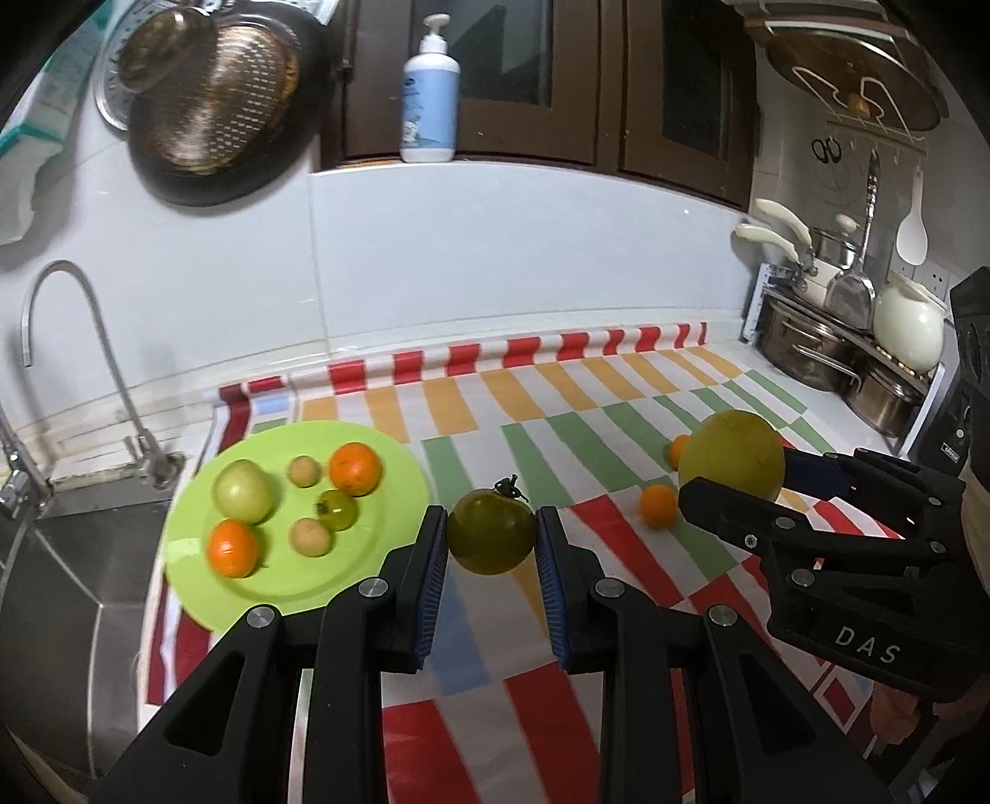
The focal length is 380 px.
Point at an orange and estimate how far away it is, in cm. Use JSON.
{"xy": [356, 467], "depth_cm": 26.8}
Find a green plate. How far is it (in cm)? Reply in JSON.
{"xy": [294, 582], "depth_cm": 21.4}
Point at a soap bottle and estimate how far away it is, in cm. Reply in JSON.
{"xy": [427, 135], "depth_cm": 31.1}
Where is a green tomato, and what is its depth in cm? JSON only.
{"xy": [335, 509], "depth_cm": 24.5}
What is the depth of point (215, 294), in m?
0.314
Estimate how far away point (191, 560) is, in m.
0.199
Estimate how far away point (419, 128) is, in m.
0.304
